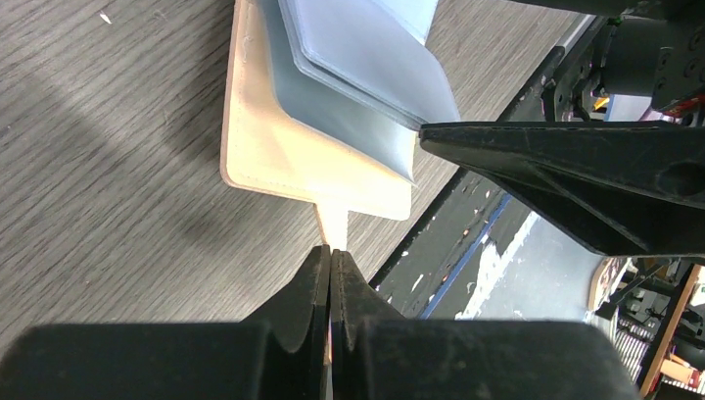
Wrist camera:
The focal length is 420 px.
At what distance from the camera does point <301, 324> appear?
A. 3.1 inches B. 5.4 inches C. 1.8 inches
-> A
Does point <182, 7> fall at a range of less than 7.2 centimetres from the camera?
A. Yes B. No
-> B
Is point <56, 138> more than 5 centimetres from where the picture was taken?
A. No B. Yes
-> B
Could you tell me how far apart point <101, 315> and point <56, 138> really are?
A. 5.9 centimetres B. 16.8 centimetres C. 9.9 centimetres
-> A
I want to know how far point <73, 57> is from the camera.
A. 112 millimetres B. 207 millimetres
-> A
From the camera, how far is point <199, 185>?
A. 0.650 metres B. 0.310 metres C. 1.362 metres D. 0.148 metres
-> D
